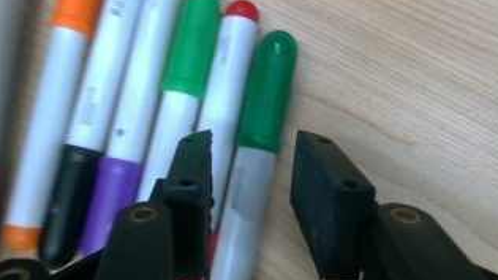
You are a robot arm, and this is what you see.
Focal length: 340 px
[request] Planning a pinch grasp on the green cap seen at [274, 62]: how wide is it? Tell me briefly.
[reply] About 16 millimeters.
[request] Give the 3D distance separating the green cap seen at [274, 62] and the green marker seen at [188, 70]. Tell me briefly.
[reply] Somewhere around 32 millimeters.
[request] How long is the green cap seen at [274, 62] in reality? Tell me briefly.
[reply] 45 millimeters, roughly.
